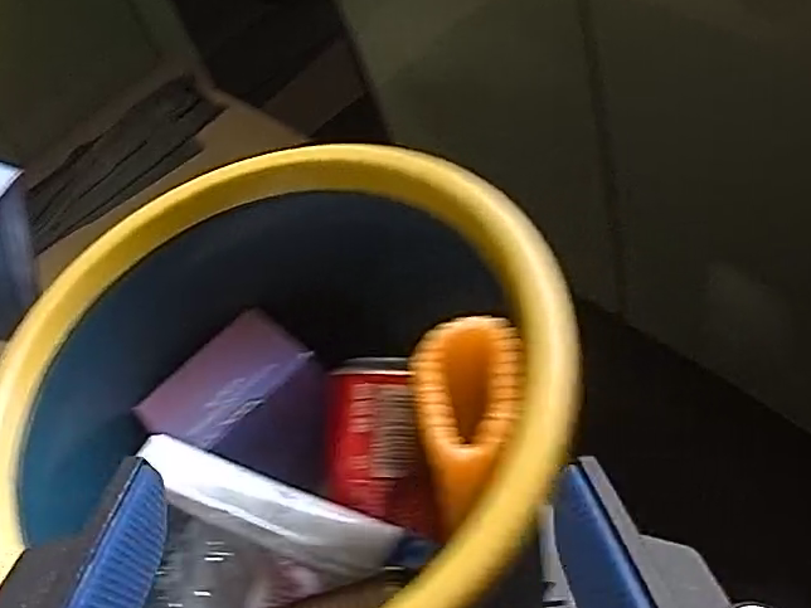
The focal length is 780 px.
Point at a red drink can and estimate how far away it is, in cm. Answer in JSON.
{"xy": [375, 466], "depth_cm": 31.2}
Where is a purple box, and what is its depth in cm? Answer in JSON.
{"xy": [242, 398], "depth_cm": 33.4}
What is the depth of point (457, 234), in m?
0.290
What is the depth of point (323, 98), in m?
1.177
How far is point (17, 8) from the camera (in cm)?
144.6
